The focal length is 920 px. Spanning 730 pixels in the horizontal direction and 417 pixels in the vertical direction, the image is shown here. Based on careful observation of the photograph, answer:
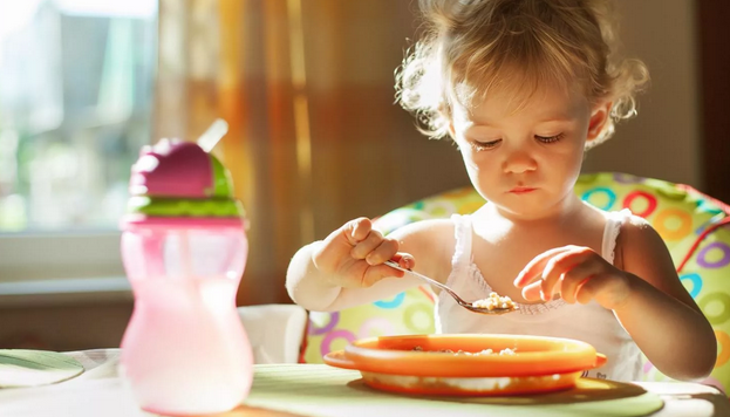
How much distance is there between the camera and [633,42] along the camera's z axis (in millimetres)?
2377

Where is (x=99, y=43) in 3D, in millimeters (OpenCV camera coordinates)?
(-688, -426, 2388)

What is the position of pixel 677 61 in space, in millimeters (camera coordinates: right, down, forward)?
(813, -382, 2379)

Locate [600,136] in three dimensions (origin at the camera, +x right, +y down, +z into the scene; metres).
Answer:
(0.35, -0.11, 1.34)

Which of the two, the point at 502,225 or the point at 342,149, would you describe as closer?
the point at 502,225

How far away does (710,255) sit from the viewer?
1312 millimetres

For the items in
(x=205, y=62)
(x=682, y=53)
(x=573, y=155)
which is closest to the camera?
(x=573, y=155)

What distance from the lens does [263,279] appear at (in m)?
2.03

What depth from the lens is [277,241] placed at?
204cm

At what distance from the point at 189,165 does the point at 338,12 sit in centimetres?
157

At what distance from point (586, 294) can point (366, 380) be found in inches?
8.0

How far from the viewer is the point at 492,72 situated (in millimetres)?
1140

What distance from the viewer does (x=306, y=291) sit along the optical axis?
1153mm

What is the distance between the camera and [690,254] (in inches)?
52.7

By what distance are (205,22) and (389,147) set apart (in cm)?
50

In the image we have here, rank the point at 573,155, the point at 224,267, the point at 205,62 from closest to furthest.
the point at 224,267
the point at 573,155
the point at 205,62

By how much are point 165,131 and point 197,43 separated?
8.2 inches

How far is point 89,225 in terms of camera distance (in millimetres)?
2374

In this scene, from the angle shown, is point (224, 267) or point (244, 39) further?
point (244, 39)

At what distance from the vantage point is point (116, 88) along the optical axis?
93.8 inches

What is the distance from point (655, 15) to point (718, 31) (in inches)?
6.7

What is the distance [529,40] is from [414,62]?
354 mm

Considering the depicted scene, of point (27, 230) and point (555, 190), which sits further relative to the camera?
point (27, 230)
